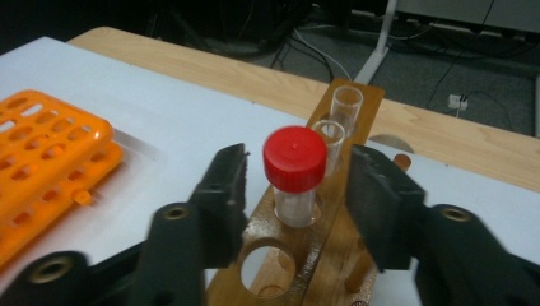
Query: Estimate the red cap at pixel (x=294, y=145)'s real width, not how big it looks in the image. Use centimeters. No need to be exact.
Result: 2 centimeters.
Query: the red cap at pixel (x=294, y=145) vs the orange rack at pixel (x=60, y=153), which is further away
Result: The orange rack.
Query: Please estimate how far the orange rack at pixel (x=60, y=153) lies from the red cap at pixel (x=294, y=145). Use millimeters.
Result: 203 millimeters.
